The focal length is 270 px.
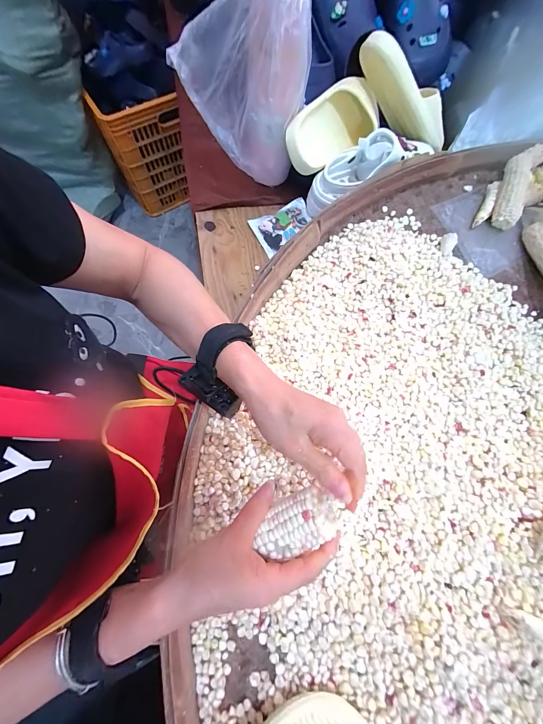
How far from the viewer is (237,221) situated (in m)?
0.513

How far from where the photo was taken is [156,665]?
0.463 meters

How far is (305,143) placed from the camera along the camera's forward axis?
0.431 m

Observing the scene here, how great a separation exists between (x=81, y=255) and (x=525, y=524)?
54.2 centimetres

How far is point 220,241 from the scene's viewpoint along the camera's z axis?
495 millimetres

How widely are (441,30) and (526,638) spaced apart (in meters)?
0.916

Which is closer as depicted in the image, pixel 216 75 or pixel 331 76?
pixel 216 75

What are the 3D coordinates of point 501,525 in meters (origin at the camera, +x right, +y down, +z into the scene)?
(0.273, 0.194, 0.319)

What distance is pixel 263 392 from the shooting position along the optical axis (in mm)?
221

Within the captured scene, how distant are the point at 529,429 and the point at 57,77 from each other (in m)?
1.353

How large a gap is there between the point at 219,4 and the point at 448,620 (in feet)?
2.479

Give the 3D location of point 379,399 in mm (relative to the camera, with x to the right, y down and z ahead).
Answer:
(150, 53, 375)

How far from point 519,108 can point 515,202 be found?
0.545 ft

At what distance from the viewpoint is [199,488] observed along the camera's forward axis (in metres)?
0.334

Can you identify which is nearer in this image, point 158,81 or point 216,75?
point 216,75

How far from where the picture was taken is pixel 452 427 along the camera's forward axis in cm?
36.8

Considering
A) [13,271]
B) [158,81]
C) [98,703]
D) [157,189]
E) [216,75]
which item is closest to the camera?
[13,271]

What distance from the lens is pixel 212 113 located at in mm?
423

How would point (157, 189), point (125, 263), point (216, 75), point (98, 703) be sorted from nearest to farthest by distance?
point (125, 263), point (216, 75), point (98, 703), point (157, 189)

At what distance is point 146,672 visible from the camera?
0.455 meters

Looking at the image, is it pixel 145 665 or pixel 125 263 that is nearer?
pixel 125 263

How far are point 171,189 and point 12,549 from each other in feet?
4.404

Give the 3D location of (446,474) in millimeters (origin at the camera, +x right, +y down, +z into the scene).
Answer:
(225, 145, 346)
